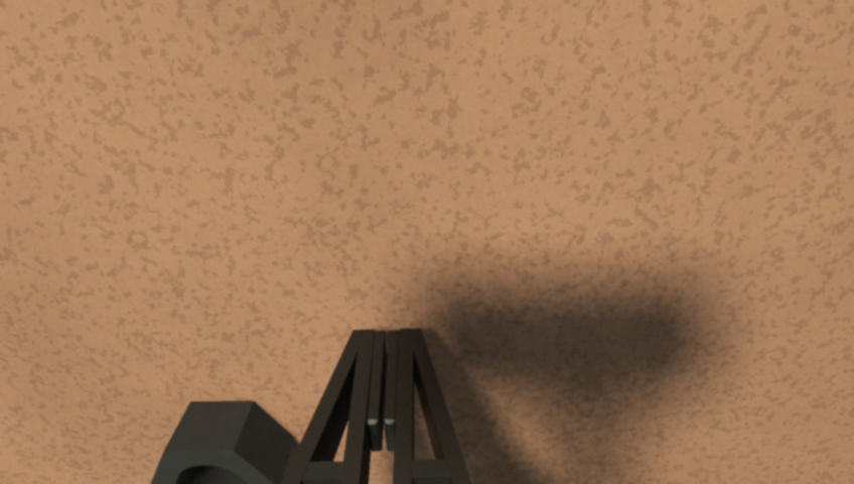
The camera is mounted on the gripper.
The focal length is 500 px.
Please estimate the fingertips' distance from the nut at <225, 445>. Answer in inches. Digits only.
1.7
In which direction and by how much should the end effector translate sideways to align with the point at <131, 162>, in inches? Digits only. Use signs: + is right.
-1.7
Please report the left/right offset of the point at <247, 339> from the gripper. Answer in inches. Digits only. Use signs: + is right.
-1.2
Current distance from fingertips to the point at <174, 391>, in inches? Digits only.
2.2
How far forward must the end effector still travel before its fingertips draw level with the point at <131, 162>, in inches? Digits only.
0.5
